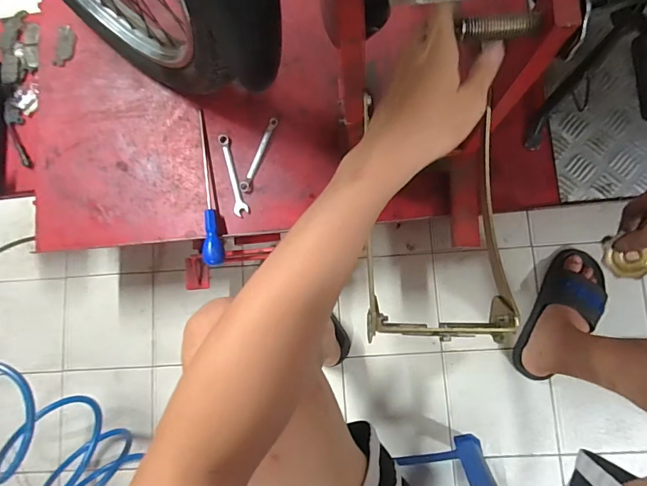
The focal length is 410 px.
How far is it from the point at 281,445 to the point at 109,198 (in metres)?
0.567

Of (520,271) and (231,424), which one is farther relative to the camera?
(520,271)

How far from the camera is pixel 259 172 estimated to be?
0.704 metres

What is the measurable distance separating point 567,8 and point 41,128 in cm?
80.5

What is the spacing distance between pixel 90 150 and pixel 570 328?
0.883 metres

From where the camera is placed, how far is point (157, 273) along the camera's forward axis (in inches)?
34.38

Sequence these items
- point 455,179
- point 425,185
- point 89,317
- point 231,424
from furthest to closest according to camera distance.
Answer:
point 89,317 → point 425,185 → point 455,179 → point 231,424

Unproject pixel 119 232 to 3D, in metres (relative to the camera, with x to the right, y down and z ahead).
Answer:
(-0.354, -0.018, 0.708)

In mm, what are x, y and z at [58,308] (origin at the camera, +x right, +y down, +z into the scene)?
(-565, 140, 866)

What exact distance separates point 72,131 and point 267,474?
0.678 m

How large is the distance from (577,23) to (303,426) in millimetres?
377

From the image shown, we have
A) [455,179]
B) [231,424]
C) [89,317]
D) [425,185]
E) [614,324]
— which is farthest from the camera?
[89,317]

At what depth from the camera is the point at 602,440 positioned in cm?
76.4

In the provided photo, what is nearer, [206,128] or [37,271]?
[206,128]

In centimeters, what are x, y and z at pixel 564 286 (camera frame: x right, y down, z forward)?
(44.8, 8.2, 75.9)

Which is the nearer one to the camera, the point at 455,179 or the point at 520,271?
the point at 455,179

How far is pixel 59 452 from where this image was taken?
2.703 ft

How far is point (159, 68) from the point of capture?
2.090ft

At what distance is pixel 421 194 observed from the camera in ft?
2.325

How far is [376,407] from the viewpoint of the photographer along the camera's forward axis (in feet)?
2.628

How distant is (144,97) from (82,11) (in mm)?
155

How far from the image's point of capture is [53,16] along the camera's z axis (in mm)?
746

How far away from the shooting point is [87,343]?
2.796ft
